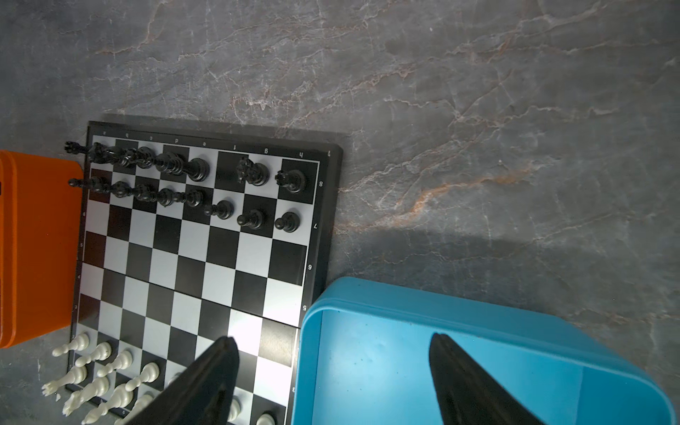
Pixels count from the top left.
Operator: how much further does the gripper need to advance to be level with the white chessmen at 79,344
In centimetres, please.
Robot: 10.5 cm.
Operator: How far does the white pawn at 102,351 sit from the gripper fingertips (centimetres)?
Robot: 28.8 cm.
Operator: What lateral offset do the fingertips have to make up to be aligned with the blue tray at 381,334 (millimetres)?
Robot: Right by 41 mm.
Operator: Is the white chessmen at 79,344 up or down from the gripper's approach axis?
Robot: Down.
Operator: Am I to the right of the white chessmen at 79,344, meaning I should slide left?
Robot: Yes.
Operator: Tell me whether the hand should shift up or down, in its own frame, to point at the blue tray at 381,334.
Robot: Down.
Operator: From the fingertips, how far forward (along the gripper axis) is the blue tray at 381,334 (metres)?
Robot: 0.068 m.
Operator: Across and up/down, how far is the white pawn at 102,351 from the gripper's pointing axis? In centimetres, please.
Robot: Left by 23.1 cm, down by 14.1 cm.
